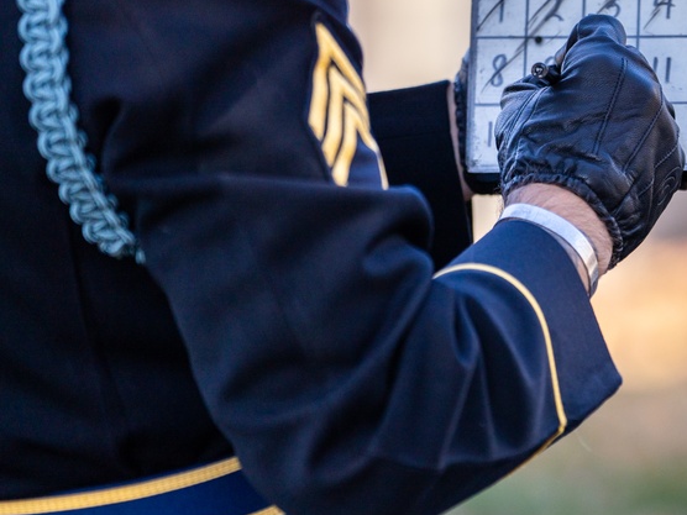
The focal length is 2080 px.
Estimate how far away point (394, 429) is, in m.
1.121
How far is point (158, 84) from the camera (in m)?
1.083
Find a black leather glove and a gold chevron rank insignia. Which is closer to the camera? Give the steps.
Black leather glove: at (593, 132), depth ≈ 132.6 cm
Gold chevron rank insignia: at (341, 114), depth ≈ 114.7 cm
Compare the depths: 114.7 < 132.6
Closer to the camera: gold chevron rank insignia
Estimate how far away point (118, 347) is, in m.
1.169
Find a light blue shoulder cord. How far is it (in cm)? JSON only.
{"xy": [53, 24], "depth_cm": 108.8}
